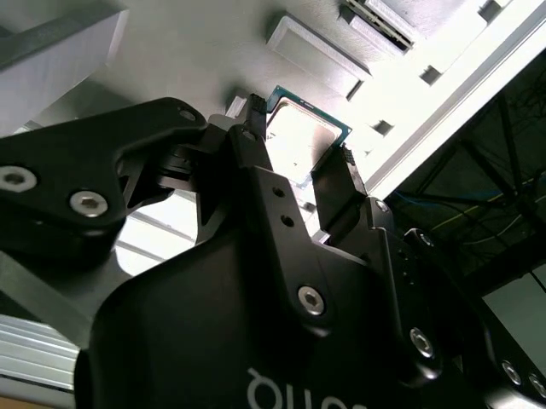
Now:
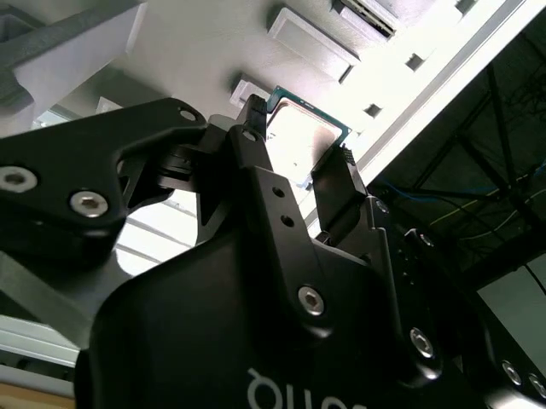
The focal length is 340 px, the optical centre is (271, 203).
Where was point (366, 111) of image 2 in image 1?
[375, 128]
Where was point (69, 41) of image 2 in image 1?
[21, 61]
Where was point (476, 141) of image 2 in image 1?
[480, 145]
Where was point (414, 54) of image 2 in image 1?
[430, 67]
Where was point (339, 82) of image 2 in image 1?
[347, 98]
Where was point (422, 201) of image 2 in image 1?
[425, 206]
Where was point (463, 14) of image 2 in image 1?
[488, 22]
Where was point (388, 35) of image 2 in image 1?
[405, 48]
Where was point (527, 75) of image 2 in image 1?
[534, 78]
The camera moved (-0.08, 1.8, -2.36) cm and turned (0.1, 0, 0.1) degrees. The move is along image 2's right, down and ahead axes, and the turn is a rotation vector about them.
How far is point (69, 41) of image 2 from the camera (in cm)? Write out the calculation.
In image 1: (21, 61)
Lens distortion: small
With the camera's turn undone = (21, 61) rotated by (-0.1, 0, -0.1) degrees = (21, 62)
Disparity in x = 21 - 69 = -48 px
Pixels from centre = 21 - 271 = -250 px
Depth = (focal length × move right - pixels from centre × move ahead) / disparity = (340 × (-0.08) - (-250) × (-2.36)) / (-48) = (-27.2 - 590) / (-48) = -617.2 / (-48) = 12.9 cm
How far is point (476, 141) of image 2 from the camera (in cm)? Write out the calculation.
In image 1: (480, 145)
Lens distortion: small
With the camera's turn undone = (480, 145) rotated by (-0.1, 0, -0.1) degrees = (480, 145)
Disparity in x = 480 - 476 = 4 px, too small to triangulate
Estimated depth ≈ 115.1 cm
